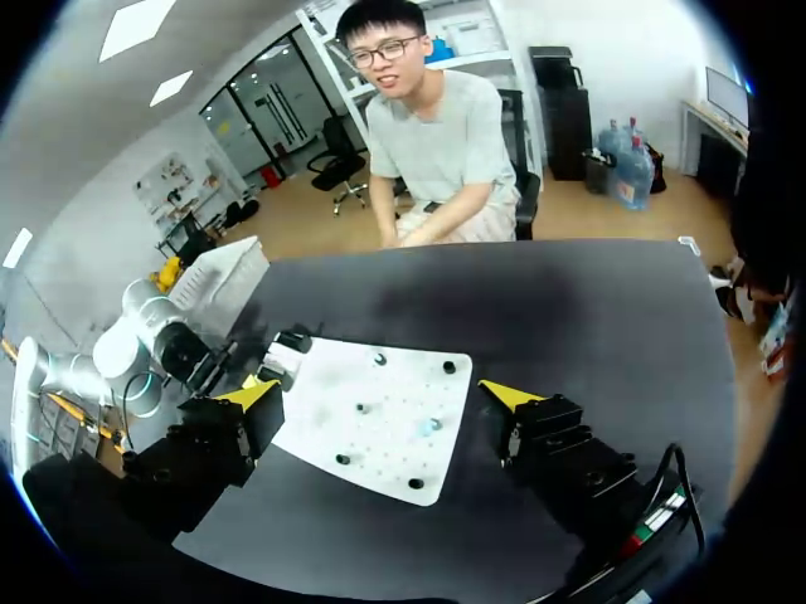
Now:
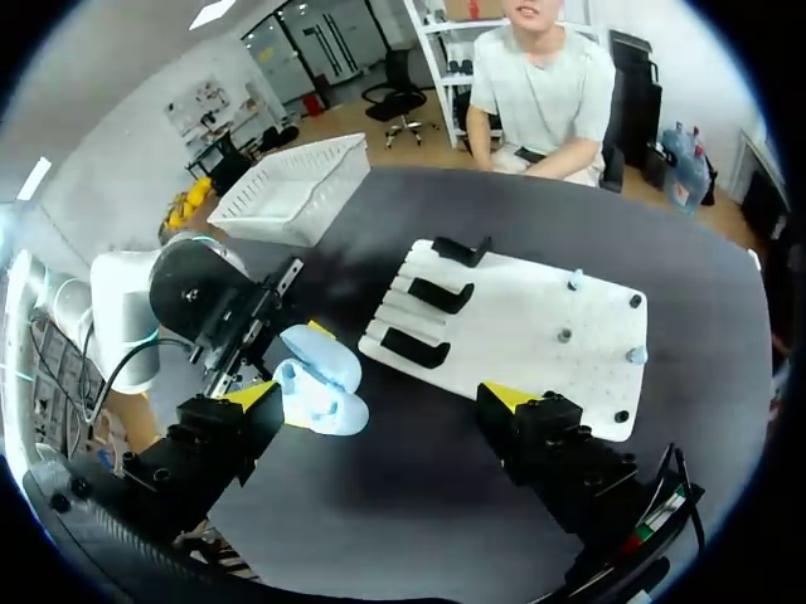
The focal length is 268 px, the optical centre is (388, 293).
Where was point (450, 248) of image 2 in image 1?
[288, 339]
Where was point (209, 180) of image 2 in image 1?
[178, 260]
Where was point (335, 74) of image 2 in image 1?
[289, 143]
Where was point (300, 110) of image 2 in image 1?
[259, 182]
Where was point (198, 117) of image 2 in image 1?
[164, 195]
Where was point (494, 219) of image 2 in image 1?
[338, 304]
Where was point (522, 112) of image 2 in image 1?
[420, 168]
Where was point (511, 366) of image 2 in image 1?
[321, 432]
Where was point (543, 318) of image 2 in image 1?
[350, 392]
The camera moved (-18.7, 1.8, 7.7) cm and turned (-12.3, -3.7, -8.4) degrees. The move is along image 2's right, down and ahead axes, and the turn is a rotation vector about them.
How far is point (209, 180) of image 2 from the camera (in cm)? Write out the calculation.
Match in image 1: (178, 260)
Lens distortion: too large to triangulate
Estimated depth: about 231.7 cm
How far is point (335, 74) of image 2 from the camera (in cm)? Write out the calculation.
Match in image 1: (289, 143)
Lens distortion: too large to triangulate
Estimated depth: about 308.5 cm
